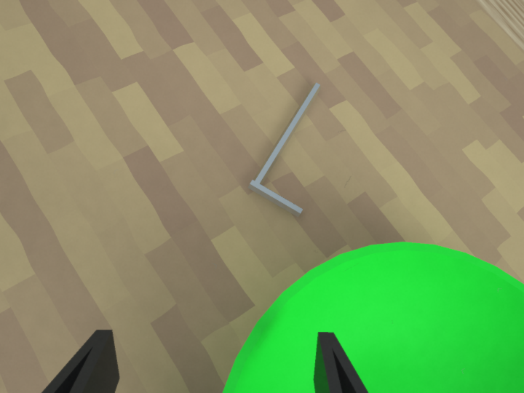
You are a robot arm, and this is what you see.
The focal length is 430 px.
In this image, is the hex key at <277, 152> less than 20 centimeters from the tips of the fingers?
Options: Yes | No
Yes
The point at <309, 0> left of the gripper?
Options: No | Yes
No
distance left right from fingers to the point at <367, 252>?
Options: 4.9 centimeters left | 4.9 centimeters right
4.9 centimeters right
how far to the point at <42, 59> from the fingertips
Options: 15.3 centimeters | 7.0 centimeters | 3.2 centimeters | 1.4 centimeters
15.3 centimeters
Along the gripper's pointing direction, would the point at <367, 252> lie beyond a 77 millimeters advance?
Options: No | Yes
No
